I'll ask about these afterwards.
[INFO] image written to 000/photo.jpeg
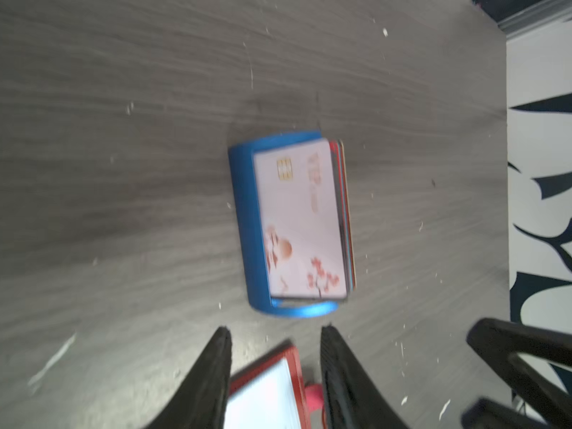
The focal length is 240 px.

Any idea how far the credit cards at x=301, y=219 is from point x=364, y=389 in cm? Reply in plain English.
The vector from the credit cards at x=301, y=219 to point x=364, y=389 has a length of 8.9 centimetres.
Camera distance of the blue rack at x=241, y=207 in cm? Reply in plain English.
Seen from the camera, the blue rack at x=241, y=207 lies at a depth of 15.9 centimetres.
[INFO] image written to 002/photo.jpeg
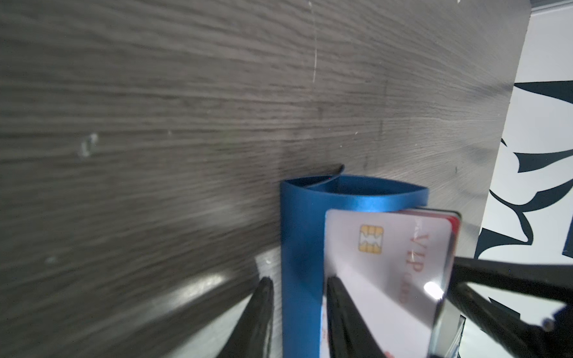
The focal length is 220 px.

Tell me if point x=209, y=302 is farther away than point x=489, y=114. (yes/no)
No
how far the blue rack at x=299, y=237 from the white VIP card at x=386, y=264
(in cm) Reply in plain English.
The 3D distance between the blue rack at x=299, y=237 and the white VIP card at x=386, y=264 comes to 3.4 centimetres.
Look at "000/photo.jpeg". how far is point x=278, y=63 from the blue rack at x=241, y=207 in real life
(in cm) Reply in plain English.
The Euclidean distance from the blue rack at x=241, y=207 to point x=278, y=63 measures 11.0 centimetres.
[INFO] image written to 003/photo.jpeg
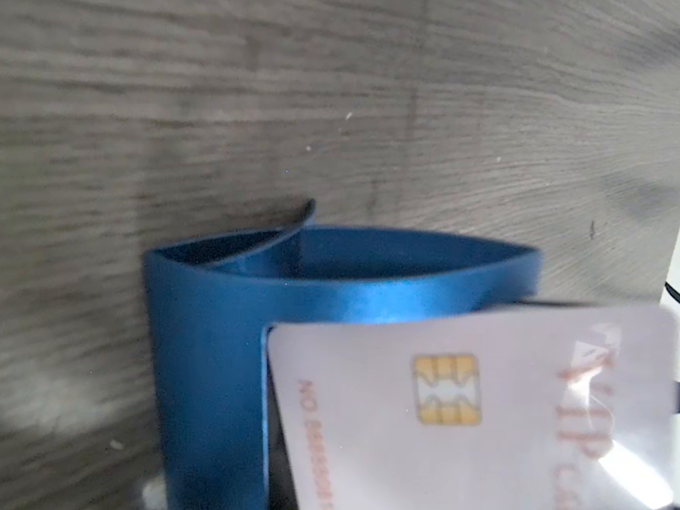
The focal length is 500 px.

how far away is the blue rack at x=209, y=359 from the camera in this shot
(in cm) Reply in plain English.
Along the camera's viewing axis, the blue rack at x=209, y=359 is 7.4 centimetres out.
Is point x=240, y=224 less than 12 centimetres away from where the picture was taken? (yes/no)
Yes
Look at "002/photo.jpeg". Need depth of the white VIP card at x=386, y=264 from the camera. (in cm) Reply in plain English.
As far as I can tell, the white VIP card at x=386, y=264 is 8.1 centimetres from the camera.
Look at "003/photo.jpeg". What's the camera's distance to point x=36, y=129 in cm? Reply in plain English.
Point x=36, y=129 appears at a camera distance of 6.1 centimetres.
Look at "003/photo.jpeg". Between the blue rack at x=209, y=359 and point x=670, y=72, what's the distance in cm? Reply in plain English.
From the blue rack at x=209, y=359 to point x=670, y=72 it is 40.2 centimetres.
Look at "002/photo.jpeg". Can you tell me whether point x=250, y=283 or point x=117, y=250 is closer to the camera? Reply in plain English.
Depth-wise, of point x=250, y=283 and point x=117, y=250, the nearer is point x=117, y=250.
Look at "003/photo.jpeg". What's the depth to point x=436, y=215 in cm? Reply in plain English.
From the lens, point x=436, y=215 is about 16.4 centimetres away.
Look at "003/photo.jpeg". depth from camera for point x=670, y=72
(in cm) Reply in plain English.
The photo places point x=670, y=72 at a depth of 38.6 centimetres.
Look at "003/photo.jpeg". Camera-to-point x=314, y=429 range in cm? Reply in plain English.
The distance between the lens and point x=314, y=429 is 8.0 centimetres.
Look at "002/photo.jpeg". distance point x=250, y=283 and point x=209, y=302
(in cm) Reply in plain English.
Straight-line distance, point x=250, y=283 to point x=209, y=302: 1.8 centimetres.
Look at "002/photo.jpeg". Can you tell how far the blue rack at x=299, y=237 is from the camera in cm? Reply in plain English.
The estimated depth of the blue rack at x=299, y=237 from the camera is 9.0 centimetres.
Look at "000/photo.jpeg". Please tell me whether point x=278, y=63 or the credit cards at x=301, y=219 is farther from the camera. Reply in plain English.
Of point x=278, y=63 and the credit cards at x=301, y=219, the camera is farther from point x=278, y=63.
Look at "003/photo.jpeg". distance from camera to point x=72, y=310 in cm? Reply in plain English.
The z-distance from the camera to point x=72, y=310 is 7.2 centimetres.
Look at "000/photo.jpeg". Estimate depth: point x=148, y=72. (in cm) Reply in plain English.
The range from the camera to point x=148, y=72 is 13.1 centimetres.
